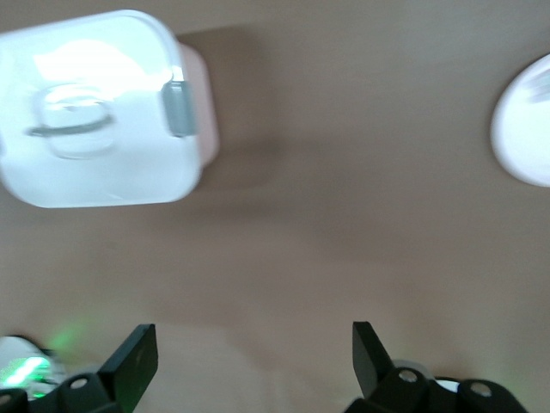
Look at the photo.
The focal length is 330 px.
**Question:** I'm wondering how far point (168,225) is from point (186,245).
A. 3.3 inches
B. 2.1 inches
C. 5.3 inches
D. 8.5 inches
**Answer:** B

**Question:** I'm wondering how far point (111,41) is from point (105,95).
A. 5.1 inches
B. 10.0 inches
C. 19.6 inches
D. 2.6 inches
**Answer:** D

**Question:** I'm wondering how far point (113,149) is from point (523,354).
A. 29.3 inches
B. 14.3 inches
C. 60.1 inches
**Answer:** A

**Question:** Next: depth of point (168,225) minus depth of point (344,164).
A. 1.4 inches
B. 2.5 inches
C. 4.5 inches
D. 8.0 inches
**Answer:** C

